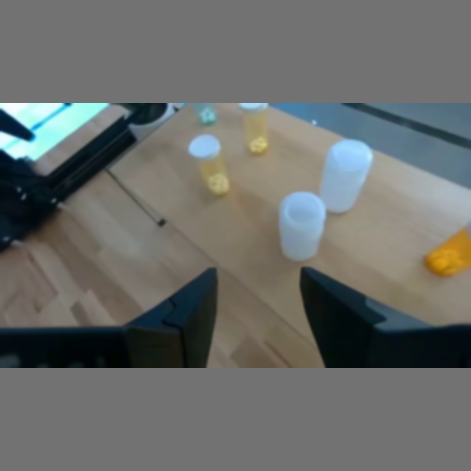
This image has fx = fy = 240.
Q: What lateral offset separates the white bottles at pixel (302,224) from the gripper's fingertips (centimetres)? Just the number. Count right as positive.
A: 3.1
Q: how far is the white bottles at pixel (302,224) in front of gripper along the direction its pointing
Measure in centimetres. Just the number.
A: 5.9
